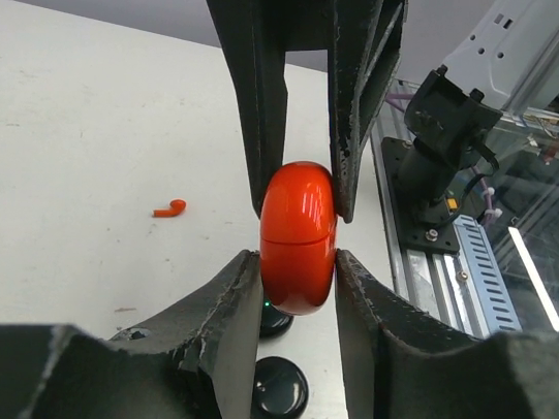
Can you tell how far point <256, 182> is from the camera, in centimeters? 12.9cm, roughly.
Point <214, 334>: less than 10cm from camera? Yes.
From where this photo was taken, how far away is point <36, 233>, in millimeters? Roughly 355mm from the viewpoint.
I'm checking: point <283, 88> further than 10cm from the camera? Yes.
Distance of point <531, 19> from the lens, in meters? Close to 0.344m.
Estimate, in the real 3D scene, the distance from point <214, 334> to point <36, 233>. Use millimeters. ~338mm
